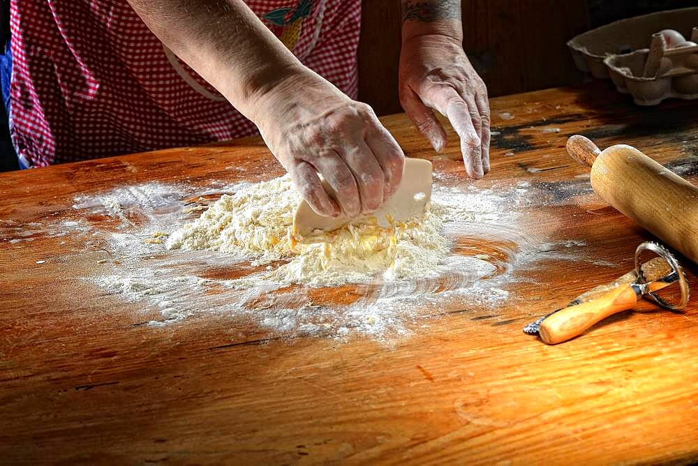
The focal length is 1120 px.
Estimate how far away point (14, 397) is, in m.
0.785
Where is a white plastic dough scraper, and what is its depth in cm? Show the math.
Pixel: (385, 214)
Opposite edges: (293, 231), (430, 185)
Size in pixels = √((430 − 293)² + (231 − 185)²) = 145 px
Actual size ≈ 12.6 cm
Distance = focal length × actual size / size in pixels = 1120 × 12.6 / 145 = 97.3 cm
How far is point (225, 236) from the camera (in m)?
0.986
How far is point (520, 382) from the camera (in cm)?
77.2
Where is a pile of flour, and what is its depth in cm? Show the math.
Pixel: (322, 252)
Opposite edges: (174, 231), (446, 254)
Size in pixels = √((446 − 174)² + (254 − 231)²) = 273 px
Actual size ≈ 23.4 cm
Distance = focal length × actual size / size in pixels = 1120 × 23.4 / 273 = 96.0 cm
